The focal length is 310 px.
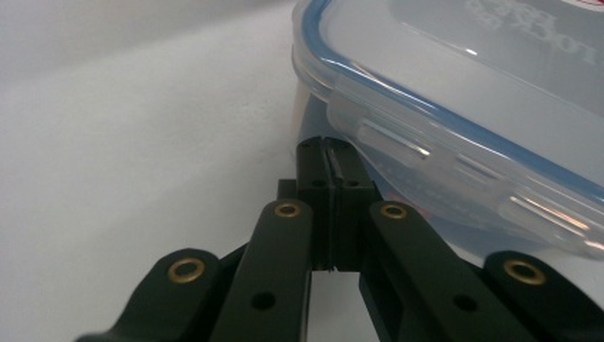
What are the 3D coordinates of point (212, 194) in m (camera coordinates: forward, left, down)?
(0.127, 0.037, 0.010)

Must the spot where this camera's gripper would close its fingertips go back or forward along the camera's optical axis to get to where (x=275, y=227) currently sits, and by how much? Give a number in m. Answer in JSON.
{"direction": "back", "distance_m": 0.040}

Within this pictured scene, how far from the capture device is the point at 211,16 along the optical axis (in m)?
0.169

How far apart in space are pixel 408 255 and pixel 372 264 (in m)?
0.016

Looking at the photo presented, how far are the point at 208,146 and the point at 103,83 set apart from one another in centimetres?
5.9

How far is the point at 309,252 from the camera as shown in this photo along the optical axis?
0.066m

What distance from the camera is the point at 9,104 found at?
0.429 feet

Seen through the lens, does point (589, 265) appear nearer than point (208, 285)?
No

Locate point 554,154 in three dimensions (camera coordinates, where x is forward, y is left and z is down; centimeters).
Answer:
(16.6, -13.7, -0.9)

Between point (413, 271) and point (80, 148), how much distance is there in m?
0.135

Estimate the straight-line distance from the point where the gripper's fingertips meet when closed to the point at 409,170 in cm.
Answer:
2.9

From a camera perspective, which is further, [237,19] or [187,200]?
[237,19]

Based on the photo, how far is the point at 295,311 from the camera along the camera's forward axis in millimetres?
50

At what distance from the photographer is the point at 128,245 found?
11.4 centimetres

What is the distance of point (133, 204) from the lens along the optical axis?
0.121 metres

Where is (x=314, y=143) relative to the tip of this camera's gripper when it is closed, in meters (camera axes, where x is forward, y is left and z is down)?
(0.007, 0.005, -0.013)

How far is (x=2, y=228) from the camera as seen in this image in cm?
11.1

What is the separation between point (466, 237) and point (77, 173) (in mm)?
160

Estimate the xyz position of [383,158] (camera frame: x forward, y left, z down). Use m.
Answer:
(0.115, -0.030, -0.005)

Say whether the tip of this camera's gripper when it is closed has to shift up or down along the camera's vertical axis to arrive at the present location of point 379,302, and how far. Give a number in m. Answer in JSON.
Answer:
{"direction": "down", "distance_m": 0.029}

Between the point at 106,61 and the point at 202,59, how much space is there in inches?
1.77

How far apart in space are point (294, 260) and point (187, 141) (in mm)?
93

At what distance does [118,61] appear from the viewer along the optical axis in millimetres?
148

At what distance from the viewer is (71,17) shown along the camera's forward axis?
15.5 cm

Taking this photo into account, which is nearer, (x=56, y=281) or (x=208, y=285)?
(x=208, y=285)

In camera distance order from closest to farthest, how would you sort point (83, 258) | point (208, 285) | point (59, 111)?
1. point (208, 285)
2. point (83, 258)
3. point (59, 111)

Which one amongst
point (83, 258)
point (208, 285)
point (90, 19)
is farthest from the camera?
point (90, 19)
